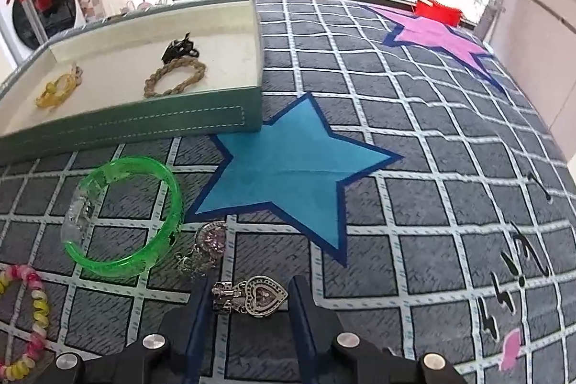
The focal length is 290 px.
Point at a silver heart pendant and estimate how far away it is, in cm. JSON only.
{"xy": [265, 294], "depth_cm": 12.8}
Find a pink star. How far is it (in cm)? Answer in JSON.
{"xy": [412, 31], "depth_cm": 28.4}
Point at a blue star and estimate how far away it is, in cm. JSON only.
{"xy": [292, 169], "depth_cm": 17.0}
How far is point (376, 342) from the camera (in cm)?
11.4
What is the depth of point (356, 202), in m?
0.155
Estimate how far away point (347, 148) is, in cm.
17.6
